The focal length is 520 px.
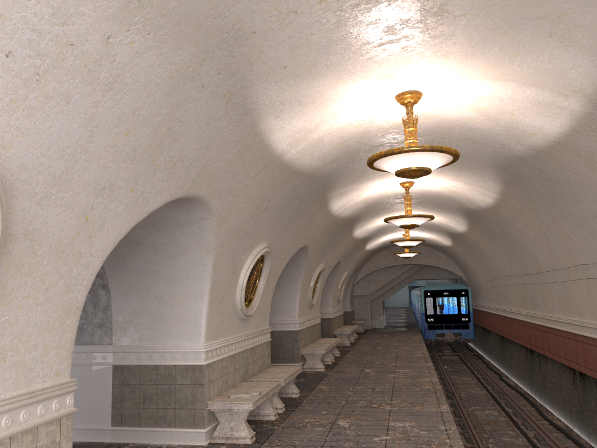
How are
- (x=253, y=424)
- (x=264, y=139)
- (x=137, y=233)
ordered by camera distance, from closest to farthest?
(x=264, y=139)
(x=137, y=233)
(x=253, y=424)

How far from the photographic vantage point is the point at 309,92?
5125 millimetres

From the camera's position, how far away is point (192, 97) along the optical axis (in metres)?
4.03

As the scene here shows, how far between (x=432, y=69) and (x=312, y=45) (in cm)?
149

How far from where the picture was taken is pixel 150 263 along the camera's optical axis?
21.8 feet

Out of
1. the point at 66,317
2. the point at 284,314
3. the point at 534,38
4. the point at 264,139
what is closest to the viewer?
the point at 66,317

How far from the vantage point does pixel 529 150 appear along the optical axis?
674cm

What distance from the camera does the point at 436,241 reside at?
823 inches

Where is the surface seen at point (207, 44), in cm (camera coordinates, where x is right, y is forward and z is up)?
(-64, 362, 126)

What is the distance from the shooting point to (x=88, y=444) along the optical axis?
6.63m

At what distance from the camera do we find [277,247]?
29.9 feet

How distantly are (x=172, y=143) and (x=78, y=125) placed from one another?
3.54 ft

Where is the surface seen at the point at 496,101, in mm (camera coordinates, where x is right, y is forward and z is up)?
(2188, 5714, 1350)

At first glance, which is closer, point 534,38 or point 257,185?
point 534,38

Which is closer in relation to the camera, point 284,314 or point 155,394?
point 155,394

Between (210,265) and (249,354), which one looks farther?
(249,354)

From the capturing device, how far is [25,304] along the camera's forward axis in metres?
3.45

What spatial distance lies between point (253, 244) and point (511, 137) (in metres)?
3.87

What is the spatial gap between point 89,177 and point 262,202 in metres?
3.57

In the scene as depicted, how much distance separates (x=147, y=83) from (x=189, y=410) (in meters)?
4.50

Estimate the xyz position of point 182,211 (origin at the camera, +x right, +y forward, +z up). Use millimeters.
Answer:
(-1317, 5852, 142)

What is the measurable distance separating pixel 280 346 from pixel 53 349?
29.6 ft

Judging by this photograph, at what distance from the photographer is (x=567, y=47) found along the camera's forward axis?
421 cm
